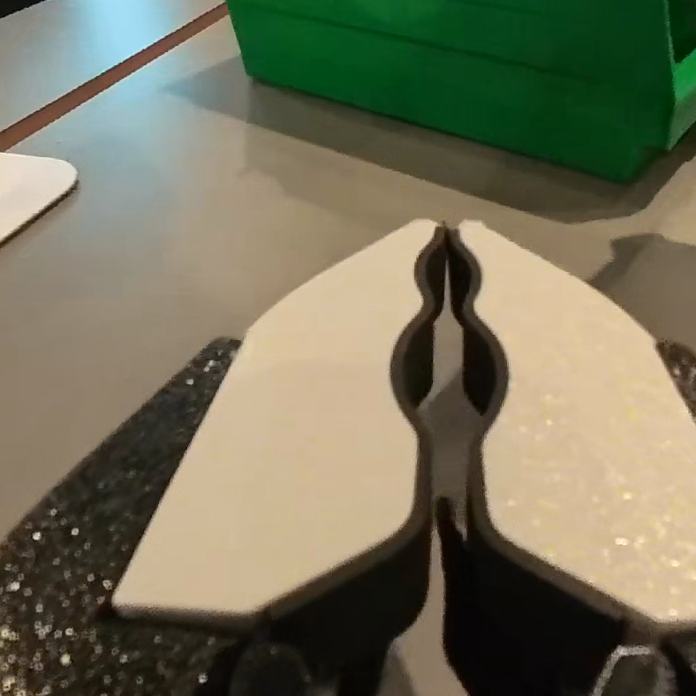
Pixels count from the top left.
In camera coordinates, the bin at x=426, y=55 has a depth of 14.0 inches.
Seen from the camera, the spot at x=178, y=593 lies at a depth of 2.8 inches.
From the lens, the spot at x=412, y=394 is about 4.1 inches away.
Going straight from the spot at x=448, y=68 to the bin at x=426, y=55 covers 0.6 inches.
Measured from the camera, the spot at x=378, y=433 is 3.3 inches away.
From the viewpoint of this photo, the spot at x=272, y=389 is 3.6 inches away.
